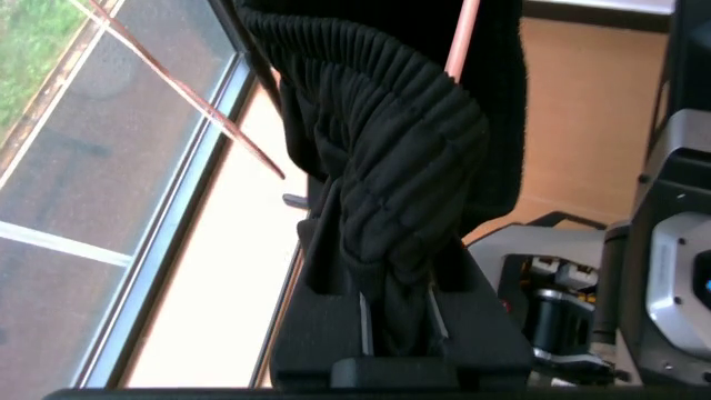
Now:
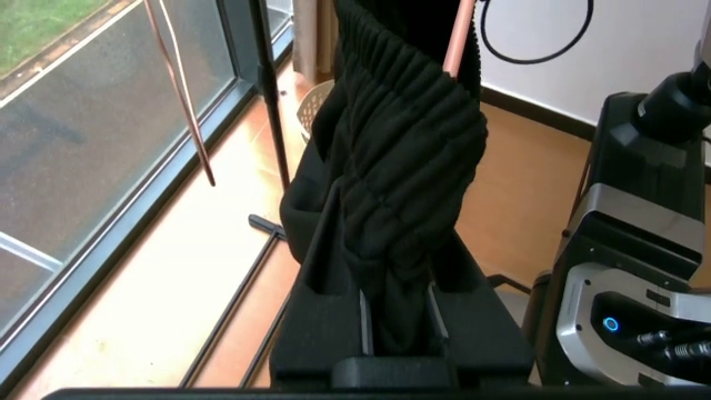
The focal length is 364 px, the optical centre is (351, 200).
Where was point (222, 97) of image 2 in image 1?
[229, 75]
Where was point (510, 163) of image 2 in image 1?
[552, 80]
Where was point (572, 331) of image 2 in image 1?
[669, 305]
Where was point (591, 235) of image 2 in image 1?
[679, 177]
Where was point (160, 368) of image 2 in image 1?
[234, 354]
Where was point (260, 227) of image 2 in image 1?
[296, 205]
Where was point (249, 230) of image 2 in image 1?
[286, 208]
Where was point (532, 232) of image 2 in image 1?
[587, 153]
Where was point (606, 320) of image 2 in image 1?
[709, 283]
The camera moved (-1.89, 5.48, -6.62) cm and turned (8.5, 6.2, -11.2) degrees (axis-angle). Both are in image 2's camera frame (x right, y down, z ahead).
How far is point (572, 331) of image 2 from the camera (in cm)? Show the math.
In image 1: (669, 305)
Lens distortion: small
Corrected for the turn = (669, 305) rotated by (-8.5, -6.2, 11.2) degrees = (593, 411)
Parallax in y = 411 - 331 = 80 px
Pixels from centre = 411 - 200 = 211 px
Depth = (focal length × move down - pixels from centre × move ahead) / parallax = (364 × 5.48 - 211 × (-6.62)) / 80 = (1994.72 - (-1396.82)) / 80 = 3391.54 / 80 = 42.4 cm
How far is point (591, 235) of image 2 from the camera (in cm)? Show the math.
In image 1: (679, 177)
Lens distortion: small
Corrected for the turn = (679, 177) rotated by (-8.5, -6.2, 11.2) degrees = (611, 287)
Parallax in y = 287 - 235 = 52 px
Pixels from centre = 287 - 200 = 87 px
Depth = (focal length × move down - pixels from centre × move ahead) / parallax = (364 × 5.48 - 87 × (-6.62)) / 52 = (1994.72 - (-575.94)) / 52 = 2570.66 / 52 = 49.4 cm
